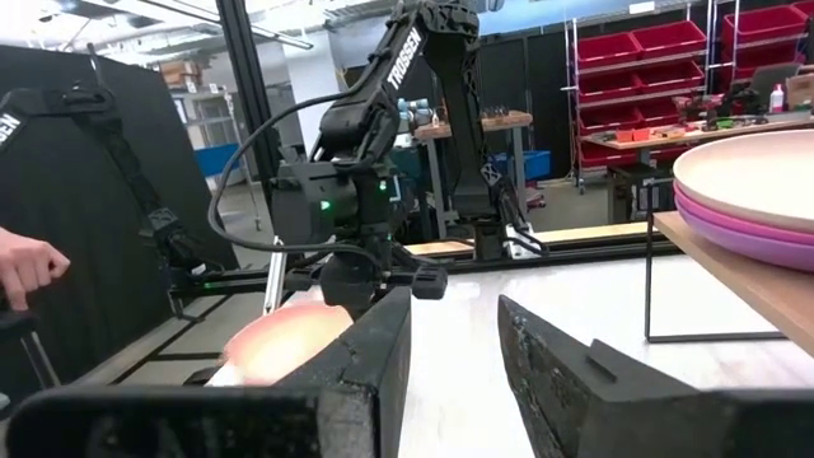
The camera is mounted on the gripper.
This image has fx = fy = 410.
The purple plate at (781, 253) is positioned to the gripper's right.
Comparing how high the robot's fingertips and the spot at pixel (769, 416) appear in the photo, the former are higher.
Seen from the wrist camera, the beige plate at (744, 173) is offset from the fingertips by 26.2 centimetres right.
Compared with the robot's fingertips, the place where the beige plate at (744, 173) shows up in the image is higher.
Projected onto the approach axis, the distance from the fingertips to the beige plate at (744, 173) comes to 23.0 centimetres.
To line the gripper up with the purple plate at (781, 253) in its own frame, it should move 22.1 centimetres right and 4.7 centimetres down.
